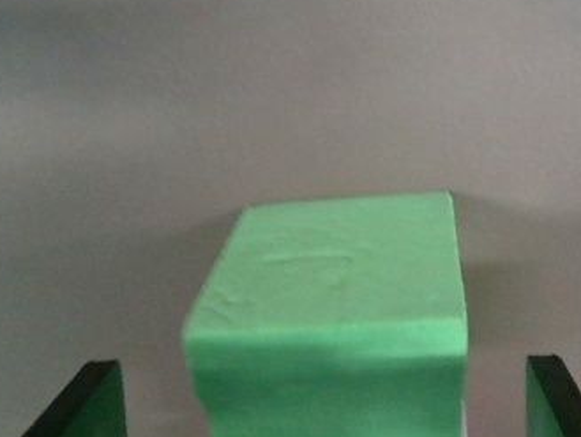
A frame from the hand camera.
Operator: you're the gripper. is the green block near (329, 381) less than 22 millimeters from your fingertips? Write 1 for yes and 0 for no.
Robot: 0
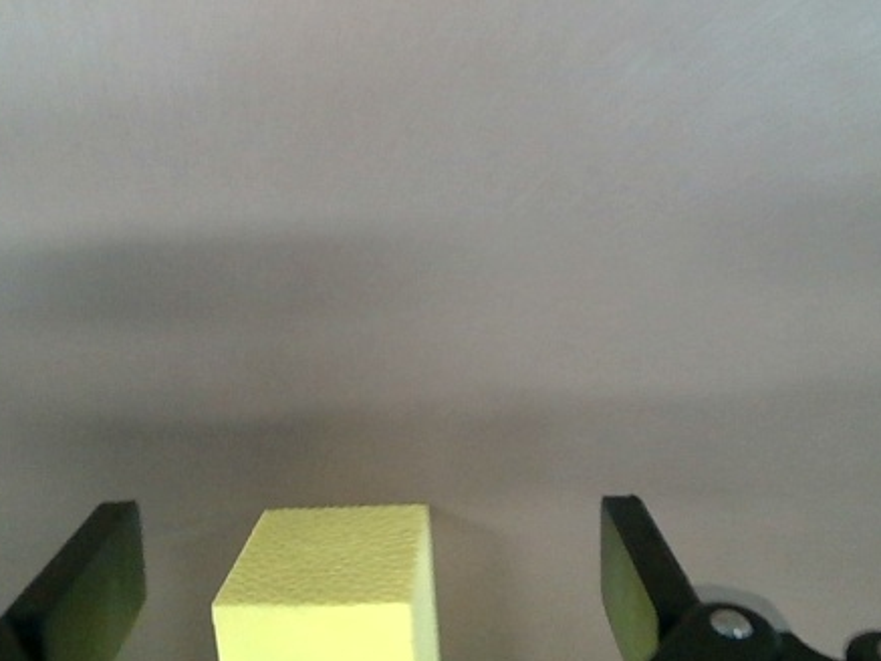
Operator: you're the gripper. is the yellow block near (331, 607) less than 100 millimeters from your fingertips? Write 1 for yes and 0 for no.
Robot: 1
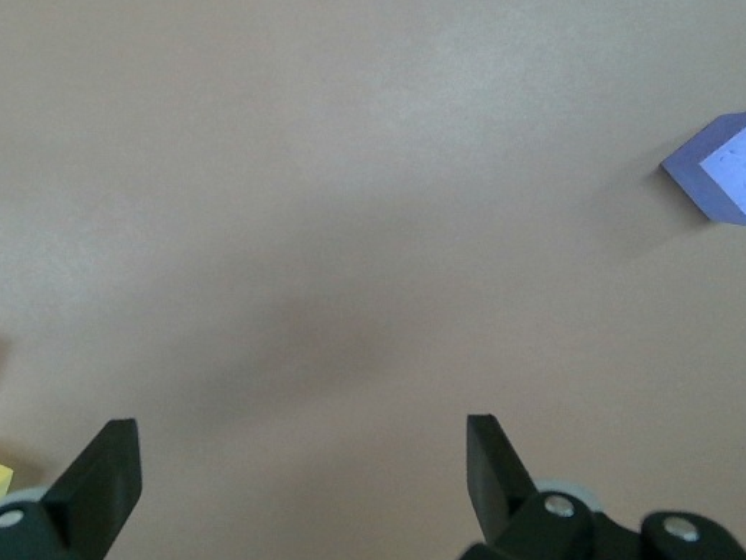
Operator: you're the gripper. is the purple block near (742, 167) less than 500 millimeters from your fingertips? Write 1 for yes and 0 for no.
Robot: 1
